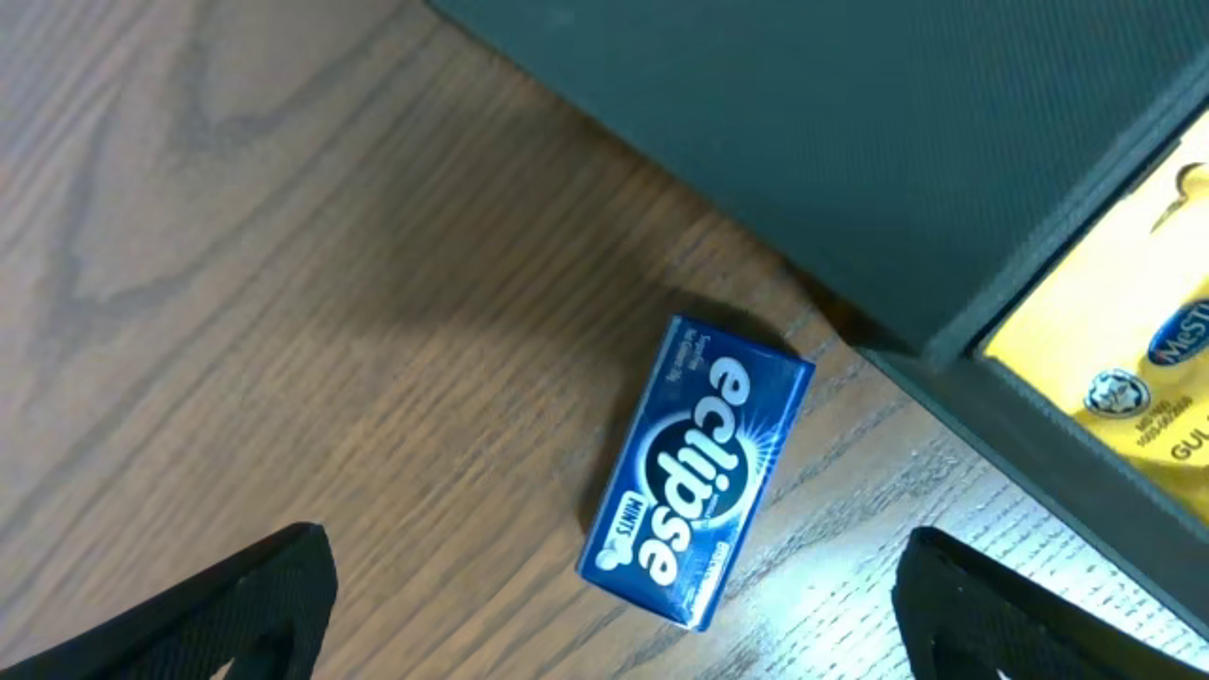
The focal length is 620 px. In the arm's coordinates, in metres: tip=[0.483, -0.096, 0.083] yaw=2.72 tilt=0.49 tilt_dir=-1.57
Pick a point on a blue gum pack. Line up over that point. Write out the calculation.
Blue gum pack: pixel (694, 495)
Going straight down, the gripper lands at: (659, 466)
Gap right in the picture ≈ 0.010 m
Gap up in the picture ≈ -0.007 m
Picture right, in the arm's axes = (cos(yaw), sin(yaw)) = (cos(2.72), sin(2.72)) = (-0.912, 0.409)
Picture up, in the arm's axes = (-sin(yaw), cos(yaw)) = (-0.409, -0.912)
Move = gap right × picture right + gap up × picture up = 0.010 × (-0.912, 0.409) + (-0.007) × (-0.409, -0.912) = (-0.006, 0.010) m
New position = tip + move = (0.483, -0.096) + (-0.006, 0.010) = (0.477, -0.086) m
Distance to move = √((-0.006)² + 0.010²) = 0.012 m
Lined up before moving (within 0.02 m)? 0.012 < 0.02, so yes
